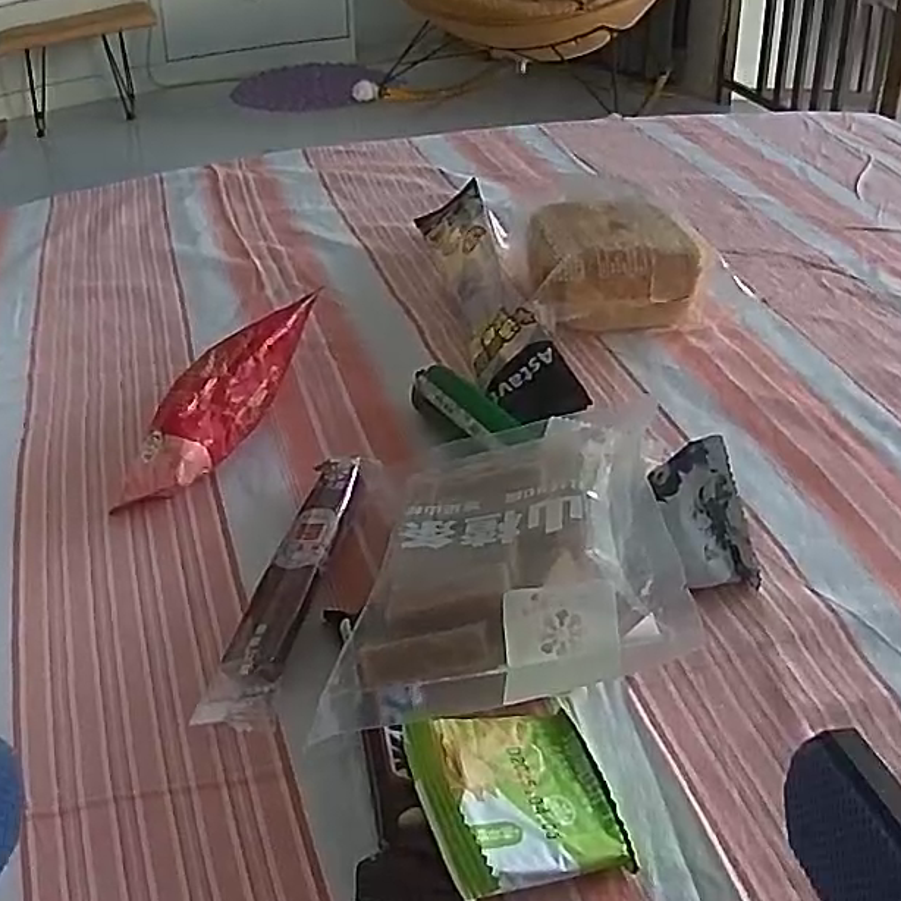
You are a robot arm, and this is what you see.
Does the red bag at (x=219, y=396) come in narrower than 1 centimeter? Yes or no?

no

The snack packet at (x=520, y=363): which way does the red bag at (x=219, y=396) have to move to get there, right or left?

right

